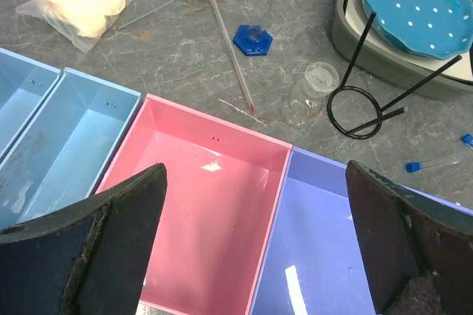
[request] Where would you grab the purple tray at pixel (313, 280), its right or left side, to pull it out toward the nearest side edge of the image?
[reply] right
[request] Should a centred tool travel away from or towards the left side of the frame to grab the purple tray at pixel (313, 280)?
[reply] away from
